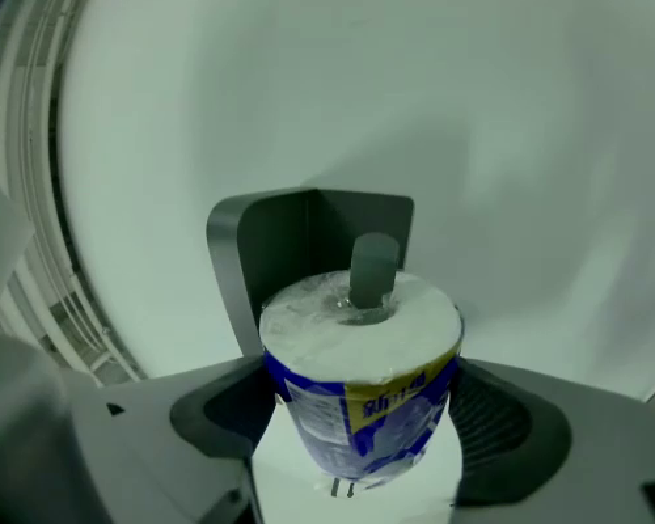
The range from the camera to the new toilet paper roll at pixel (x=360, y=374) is 4.7cm.
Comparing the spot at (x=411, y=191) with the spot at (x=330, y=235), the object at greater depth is the spot at (x=330, y=235).
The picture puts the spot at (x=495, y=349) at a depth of 15.5cm.
